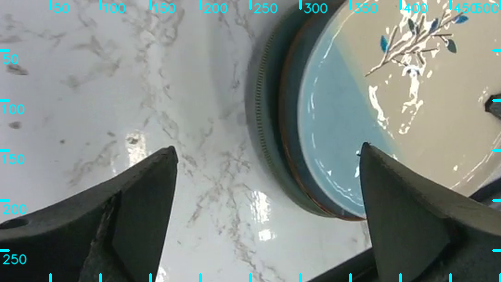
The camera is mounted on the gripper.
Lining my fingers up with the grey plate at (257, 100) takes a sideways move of 0.010 m left.
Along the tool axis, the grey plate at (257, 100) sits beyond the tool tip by 0.117 m.
